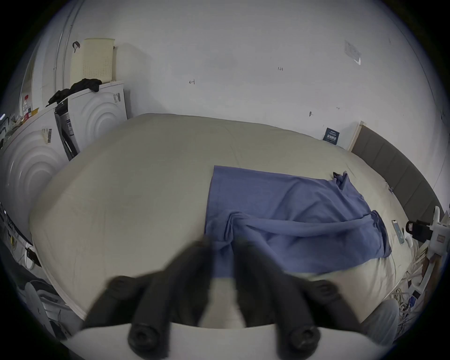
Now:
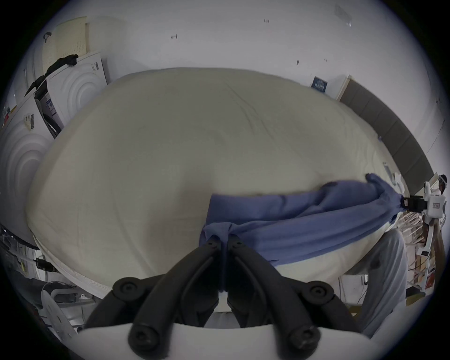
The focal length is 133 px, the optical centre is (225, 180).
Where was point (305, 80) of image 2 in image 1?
[318, 133]
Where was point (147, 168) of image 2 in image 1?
[134, 249]
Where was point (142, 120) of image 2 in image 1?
[140, 188]
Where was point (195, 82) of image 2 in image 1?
[202, 143]
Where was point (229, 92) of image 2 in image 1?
[231, 162]
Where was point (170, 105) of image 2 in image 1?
[169, 175]
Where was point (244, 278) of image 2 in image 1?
on the gripper
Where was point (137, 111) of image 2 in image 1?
[139, 173]
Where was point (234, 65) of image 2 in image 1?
[248, 118]
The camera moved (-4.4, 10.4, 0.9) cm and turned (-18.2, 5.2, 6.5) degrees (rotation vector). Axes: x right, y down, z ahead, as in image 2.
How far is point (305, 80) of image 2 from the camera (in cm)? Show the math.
Same point in image 1: (318, 133)
Lens distortion: too large to triangulate
Depth ≈ 81.5 cm
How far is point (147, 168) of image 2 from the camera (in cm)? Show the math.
Same point in image 1: (134, 249)
Lens distortion: too large to triangulate
Depth ≈ 19.7 cm
